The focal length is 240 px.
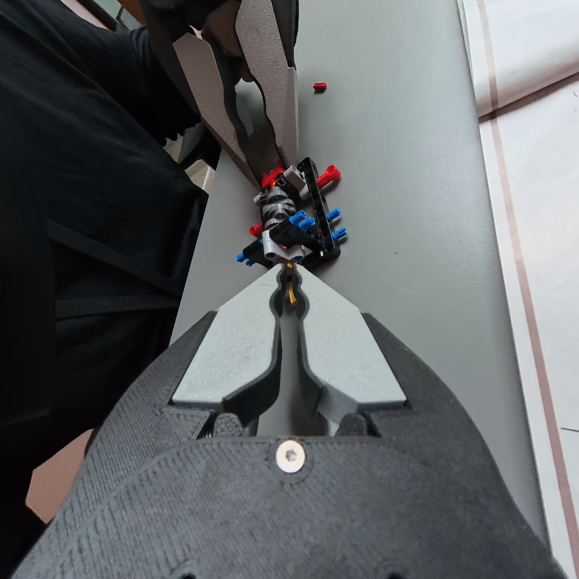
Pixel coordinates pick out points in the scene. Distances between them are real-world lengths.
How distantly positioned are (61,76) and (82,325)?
0.738 feet

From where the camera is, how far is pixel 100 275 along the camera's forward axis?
23.6 centimetres

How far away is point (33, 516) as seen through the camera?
0.763 ft

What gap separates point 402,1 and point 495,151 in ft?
0.547

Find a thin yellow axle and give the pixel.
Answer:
(292, 294)

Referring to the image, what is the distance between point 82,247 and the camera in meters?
0.220

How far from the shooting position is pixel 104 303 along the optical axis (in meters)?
0.235

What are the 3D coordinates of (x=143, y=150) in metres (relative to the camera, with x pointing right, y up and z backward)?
(-0.167, 0.158, -0.277)

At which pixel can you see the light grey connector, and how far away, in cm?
(272, 247), 14.2 cm

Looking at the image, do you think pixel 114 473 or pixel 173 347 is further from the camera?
pixel 173 347

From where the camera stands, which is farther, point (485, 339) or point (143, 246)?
point (143, 246)

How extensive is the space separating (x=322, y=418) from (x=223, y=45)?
25.5cm

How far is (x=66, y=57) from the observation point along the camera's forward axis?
9.16 inches

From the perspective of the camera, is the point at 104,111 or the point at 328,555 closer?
the point at 328,555

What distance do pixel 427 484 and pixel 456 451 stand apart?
14 mm

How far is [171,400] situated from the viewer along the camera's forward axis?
64 mm

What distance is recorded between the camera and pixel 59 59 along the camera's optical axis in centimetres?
21.4

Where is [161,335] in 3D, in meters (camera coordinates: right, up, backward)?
(-0.150, -0.054, -0.284)

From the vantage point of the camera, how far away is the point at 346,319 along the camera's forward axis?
0.092 metres
